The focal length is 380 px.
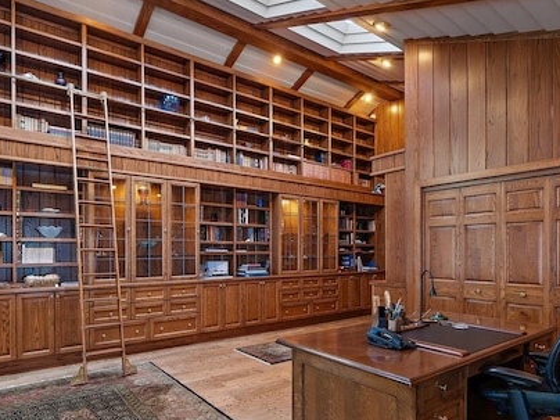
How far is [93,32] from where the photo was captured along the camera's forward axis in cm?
472

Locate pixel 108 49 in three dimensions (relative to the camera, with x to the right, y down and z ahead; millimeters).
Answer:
(-2194, -2005, 4902)

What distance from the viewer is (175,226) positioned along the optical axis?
16.1ft

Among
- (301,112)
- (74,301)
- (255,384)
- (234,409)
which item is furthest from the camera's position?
(301,112)

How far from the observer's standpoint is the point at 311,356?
6.57 feet

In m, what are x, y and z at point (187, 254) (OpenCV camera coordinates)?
(-1.27, 0.62, 5.00)

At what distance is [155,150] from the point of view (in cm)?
493

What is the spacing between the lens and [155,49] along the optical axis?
16.7 feet

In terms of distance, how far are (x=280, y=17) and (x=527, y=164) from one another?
3340mm

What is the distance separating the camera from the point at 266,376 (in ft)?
11.6

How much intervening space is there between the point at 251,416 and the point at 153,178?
124 inches

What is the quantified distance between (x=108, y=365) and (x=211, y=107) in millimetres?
3836

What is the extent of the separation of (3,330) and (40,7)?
11.4 ft

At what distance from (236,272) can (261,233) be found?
0.80 metres

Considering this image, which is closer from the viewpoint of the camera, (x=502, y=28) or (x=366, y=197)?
(x=502, y=28)

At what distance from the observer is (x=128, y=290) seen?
14.1 feet

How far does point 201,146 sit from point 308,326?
130 inches

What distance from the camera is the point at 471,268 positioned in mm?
3744

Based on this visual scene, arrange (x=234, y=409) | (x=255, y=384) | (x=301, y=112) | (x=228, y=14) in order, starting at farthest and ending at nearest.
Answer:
1. (x=301, y=112)
2. (x=228, y=14)
3. (x=255, y=384)
4. (x=234, y=409)

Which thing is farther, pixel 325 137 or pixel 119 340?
pixel 325 137

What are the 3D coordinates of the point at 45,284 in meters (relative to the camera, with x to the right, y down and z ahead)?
(-2.55, 0.81, 3.81)

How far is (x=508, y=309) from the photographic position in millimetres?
3471

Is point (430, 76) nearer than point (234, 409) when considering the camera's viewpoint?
No
